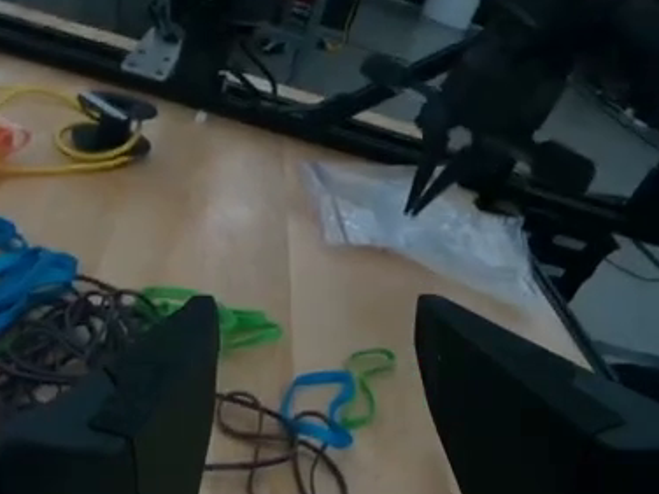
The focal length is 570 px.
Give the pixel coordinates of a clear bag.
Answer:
[419, 219]

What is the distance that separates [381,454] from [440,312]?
0.767ft

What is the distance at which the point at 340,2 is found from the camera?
3.589 meters

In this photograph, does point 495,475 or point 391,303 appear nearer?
point 495,475

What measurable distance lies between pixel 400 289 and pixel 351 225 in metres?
0.084

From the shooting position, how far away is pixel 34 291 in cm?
28.4

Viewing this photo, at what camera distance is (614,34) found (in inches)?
15.12

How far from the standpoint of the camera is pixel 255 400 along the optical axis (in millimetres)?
301

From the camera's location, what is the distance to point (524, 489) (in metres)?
0.075

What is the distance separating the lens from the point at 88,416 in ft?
0.200

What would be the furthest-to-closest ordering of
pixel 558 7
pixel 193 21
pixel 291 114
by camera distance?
pixel 291 114 > pixel 193 21 > pixel 558 7

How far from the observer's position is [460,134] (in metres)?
0.435

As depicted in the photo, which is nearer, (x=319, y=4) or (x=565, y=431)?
(x=565, y=431)

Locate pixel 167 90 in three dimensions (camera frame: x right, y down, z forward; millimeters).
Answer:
(-178, -172, 602)

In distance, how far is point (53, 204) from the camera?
383 mm

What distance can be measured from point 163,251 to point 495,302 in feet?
0.911

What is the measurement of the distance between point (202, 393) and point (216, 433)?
0.207 m

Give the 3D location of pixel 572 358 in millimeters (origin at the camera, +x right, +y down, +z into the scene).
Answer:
(188, 86, 467)
